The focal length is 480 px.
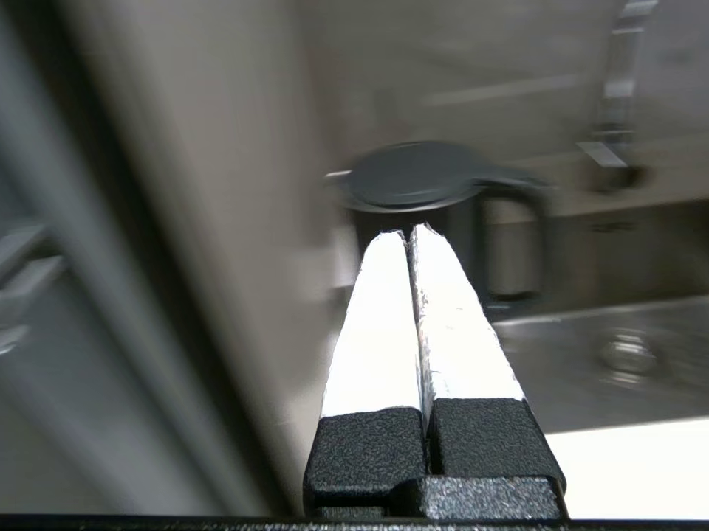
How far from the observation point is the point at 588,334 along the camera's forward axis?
2.680 ft

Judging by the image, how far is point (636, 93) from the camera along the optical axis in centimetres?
72.2

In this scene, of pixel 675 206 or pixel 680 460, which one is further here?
pixel 675 206

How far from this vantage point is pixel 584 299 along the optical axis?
32.99 inches

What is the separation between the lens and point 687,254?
779 millimetres

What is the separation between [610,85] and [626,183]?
5.77 inches

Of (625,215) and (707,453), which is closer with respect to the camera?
(707,453)

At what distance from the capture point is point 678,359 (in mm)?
747

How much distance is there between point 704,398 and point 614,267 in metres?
0.236

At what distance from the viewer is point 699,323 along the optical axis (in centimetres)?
79.4

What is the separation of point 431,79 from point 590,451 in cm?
53.7

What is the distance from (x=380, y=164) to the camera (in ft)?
1.447

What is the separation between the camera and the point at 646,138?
763 millimetres

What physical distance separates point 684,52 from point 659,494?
24.83 inches

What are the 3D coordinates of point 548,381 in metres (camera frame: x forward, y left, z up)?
(0.758, -0.311, -0.187)

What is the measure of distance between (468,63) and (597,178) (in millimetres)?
275

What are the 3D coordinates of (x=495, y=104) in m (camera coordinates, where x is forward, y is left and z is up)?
(0.731, -0.217, 0.247)

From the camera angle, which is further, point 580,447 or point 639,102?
point 639,102

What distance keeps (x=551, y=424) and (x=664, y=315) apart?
12.49 inches

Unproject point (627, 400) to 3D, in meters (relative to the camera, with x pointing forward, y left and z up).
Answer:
(0.710, -0.414, -0.206)

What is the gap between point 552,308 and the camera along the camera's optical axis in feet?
2.786
